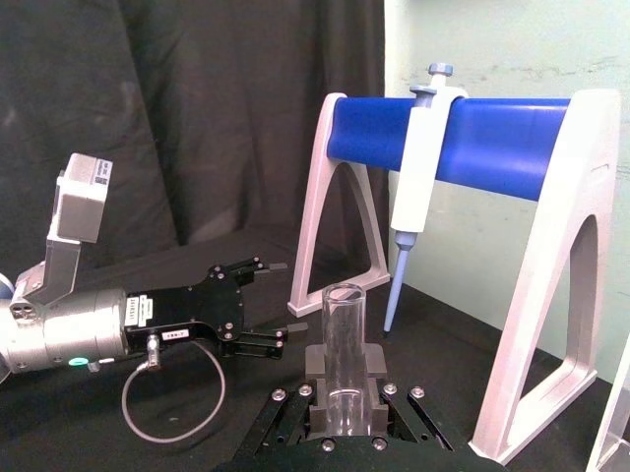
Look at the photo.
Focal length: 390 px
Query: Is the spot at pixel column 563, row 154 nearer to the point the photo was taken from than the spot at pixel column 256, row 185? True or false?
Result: true
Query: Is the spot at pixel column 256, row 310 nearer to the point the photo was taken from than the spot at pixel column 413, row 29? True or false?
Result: true
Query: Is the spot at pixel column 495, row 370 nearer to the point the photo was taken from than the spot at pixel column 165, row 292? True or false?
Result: true
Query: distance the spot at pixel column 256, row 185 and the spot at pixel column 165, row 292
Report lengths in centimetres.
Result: 48.8 cm
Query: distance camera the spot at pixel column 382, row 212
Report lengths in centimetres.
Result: 93.1 cm
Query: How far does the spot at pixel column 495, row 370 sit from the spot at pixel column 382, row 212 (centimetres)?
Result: 66.0 cm
